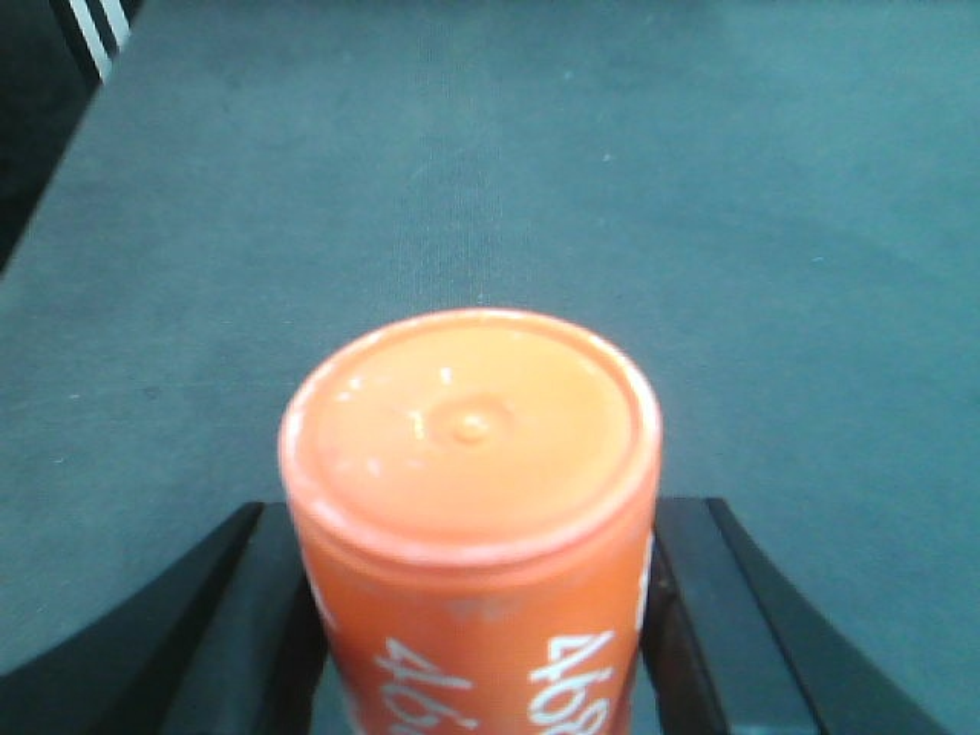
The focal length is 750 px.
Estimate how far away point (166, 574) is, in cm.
9.1
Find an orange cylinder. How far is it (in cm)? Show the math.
Position in the image: (470, 452)
Edge pixels: (294, 522), (651, 522)
Span in the image = 651 - 294 = 357 px
Physical span ≈ 4.0 cm
Depth = focal length · physical span / span in the image = 750 · 4.0 / 357 = 8.4 cm
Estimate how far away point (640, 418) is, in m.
0.088
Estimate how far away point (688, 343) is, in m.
0.476
